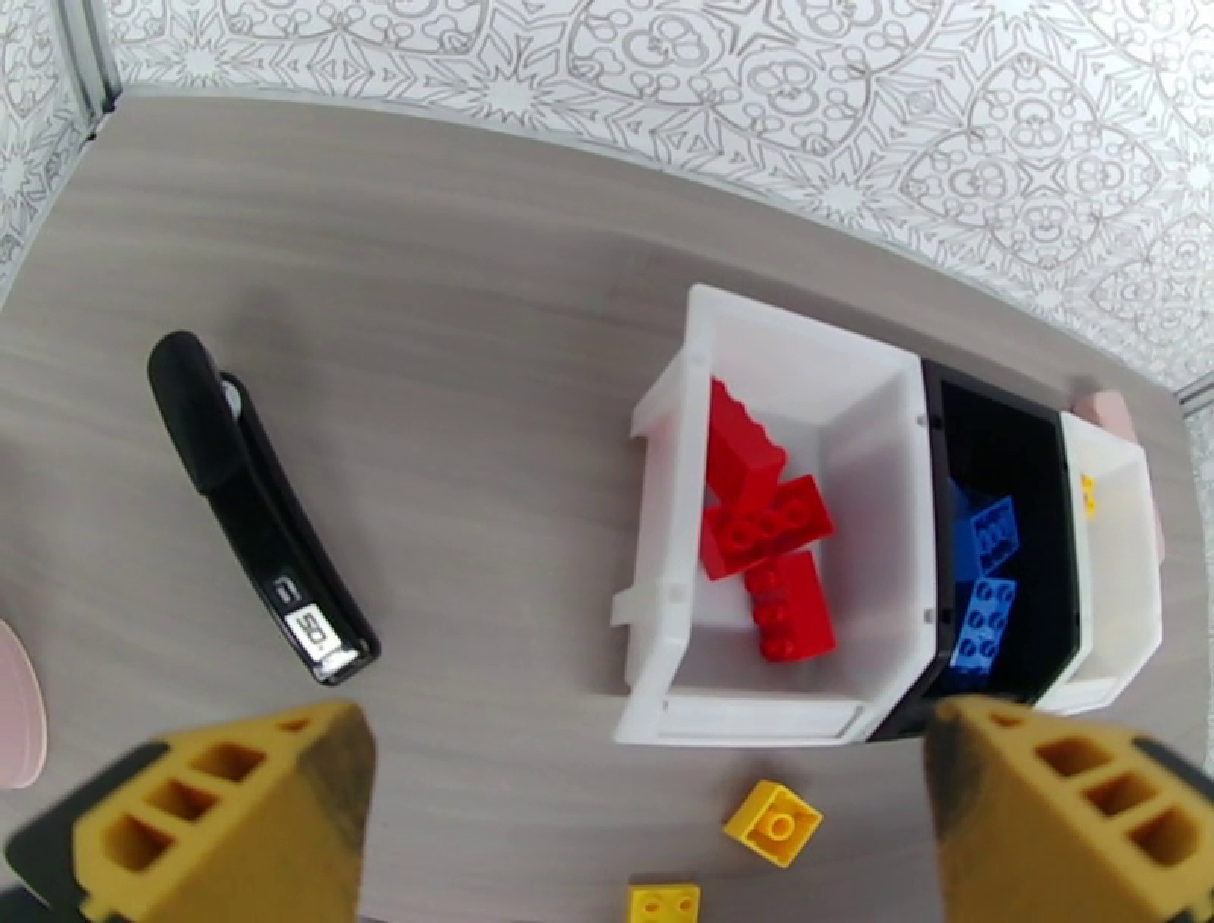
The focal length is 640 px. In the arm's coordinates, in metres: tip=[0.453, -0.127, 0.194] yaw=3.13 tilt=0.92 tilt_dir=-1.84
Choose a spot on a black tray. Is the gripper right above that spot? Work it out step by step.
Black tray: pixel (1046, 609)
Going straight down, the gripper lands at: (505, 711)
Error right in the image: about 0.277 m
Error up in the image: about 0.036 m
Image right, in the arm's axes = (cos(yaw), sin(yaw)) = (cos(3.13), sin(3.13)) = (-1.000, 0.012)
Image up, in the arm's axes = (-sin(yaw), cos(yaw)) = (-0.012, -1.000)
Move = error right * image right + error up * image up = 0.277 * (-1.000, 0.012) + 0.036 * (-0.012, -1.000) = (-0.277, -0.033) m
Target = tip + move = (0.453, -0.127) + (-0.277, -0.033) = (0.176, -0.160) m
Distance to move = sqrt((-0.277)^2 + (-0.033)^2) = 0.279 m
Lined up (within 0.02 m)? 0.279 >= 0.02, so no
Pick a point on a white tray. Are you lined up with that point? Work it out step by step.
White tray: pixel (1125, 577)
Going straight down, the gripper lands at: (505, 711)
Error right in the image: about 0.399 m
Error up in the image: about 0.053 m
Image right, in the arm's axes = (cos(yaw), sin(yaw)) = (cos(3.13), sin(3.13)) = (-1.000, 0.012)
Image up, in the arm's axes = (-sin(yaw), cos(yaw)) = (-0.012, -1.000)
Move = error right * image right + error up * image up = 0.399 * (-1.000, 0.012) + 0.053 * (-0.012, -1.000) = (-0.400, -0.048) m
Target = tip + move = (0.453, -0.127) + (-0.400, -0.048) = (0.053, -0.175) m
Distance to move = sqrt((-0.400)^2 + (-0.048)^2) = 0.403 m
Lined up (within 0.02 m)? 0.403 >= 0.02, so no
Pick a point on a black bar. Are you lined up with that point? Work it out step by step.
Black bar: pixel (257, 516)
Going straight down, the gripper lands at: (505, 711)
Error right in the image: about -0.104 m
Error up in the image: about 0.060 m
Image right, in the arm's axes = (cos(yaw), sin(yaw)) = (cos(3.13), sin(3.13)) = (-1.000, 0.012)
Image up, in the arm's axes = (-sin(yaw), cos(yaw)) = (-0.012, -1.000)
Move = error right * image right + error up * image up = -0.104 * (-1.000, 0.012) + 0.060 * (-0.012, -1.000) = (0.103, -0.061) m
Target = tip + move = (0.453, -0.127) + (0.103, -0.061) = (0.556, -0.188) m
Distance to move = sqrt(0.103^2 + (-0.061)^2) = 0.120 m
Lined up (within 0.02 m)? 0.120 >= 0.02, so no
